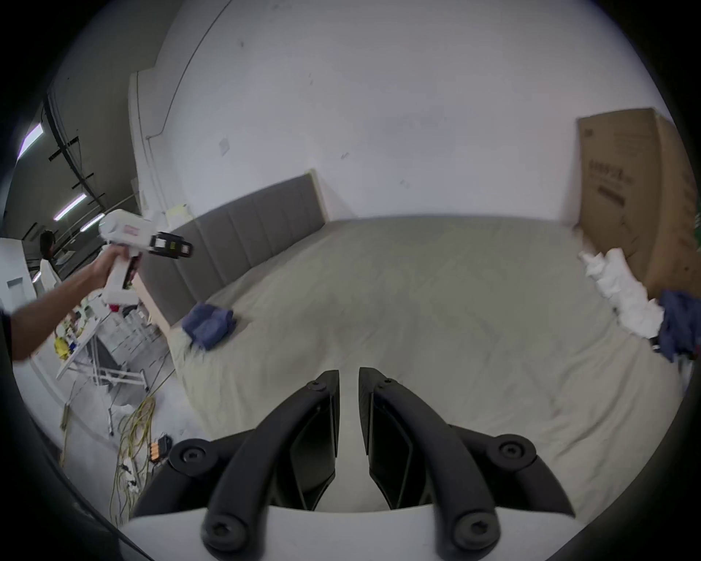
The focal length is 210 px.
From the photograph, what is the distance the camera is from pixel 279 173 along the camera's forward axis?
142.2cm

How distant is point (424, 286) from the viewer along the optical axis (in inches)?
19.72

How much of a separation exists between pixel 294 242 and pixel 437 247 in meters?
0.826

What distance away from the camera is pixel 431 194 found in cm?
95.4

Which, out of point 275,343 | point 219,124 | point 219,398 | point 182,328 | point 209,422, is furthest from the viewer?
point 219,124

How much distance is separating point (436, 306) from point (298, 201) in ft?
3.419

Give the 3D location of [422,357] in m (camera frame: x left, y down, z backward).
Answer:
(-0.125, 0.134, -0.335)

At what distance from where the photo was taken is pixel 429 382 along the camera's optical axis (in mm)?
290

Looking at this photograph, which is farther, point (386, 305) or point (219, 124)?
point (219, 124)

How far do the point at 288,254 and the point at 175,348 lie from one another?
673mm

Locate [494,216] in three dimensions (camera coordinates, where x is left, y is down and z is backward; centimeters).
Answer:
(-68.2, -30.8, -79.9)

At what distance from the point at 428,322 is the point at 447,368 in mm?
116

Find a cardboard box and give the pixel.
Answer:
(638,196)

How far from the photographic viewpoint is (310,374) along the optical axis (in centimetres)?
36.2

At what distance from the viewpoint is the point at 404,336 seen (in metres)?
0.387

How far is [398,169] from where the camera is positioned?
97.1 centimetres

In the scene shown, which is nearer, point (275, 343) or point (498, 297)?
point (498, 297)

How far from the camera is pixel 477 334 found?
13.14 inches
